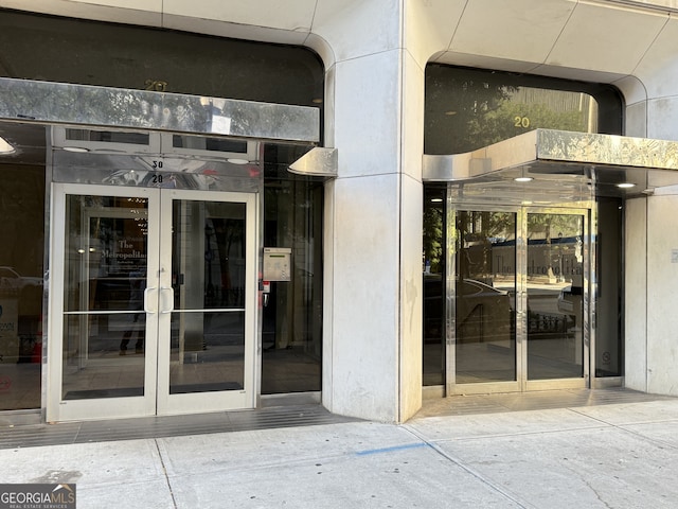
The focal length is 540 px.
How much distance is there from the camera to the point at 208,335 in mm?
6066

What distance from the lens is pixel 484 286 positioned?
7.03 meters

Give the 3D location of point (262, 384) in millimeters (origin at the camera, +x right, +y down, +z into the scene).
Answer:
(-868, 1467, 6152)

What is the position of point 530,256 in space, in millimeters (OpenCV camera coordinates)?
(2543, 21, 7238)

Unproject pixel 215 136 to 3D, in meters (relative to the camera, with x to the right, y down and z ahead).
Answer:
(-1.01, -0.96, 4.44)

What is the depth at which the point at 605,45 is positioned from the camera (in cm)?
682

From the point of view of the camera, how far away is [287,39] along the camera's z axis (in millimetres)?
6152

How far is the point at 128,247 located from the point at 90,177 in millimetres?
800

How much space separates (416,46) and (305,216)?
226 cm

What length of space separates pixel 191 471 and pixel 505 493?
7.90 ft

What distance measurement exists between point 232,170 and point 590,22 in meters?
4.62

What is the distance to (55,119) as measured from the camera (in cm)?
397

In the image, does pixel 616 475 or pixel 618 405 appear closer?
pixel 616 475

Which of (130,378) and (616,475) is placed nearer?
(616,475)

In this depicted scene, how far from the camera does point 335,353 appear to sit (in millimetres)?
5895

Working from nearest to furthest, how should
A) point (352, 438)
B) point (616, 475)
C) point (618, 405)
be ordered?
1. point (616, 475)
2. point (352, 438)
3. point (618, 405)

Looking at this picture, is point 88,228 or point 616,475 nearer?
point 616,475

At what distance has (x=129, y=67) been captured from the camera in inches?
230

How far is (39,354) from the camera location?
5711mm

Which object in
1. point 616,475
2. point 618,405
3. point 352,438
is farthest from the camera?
point 618,405

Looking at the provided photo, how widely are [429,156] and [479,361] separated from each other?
2.73m

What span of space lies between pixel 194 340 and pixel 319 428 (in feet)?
5.62

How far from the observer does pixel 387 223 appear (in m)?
5.64
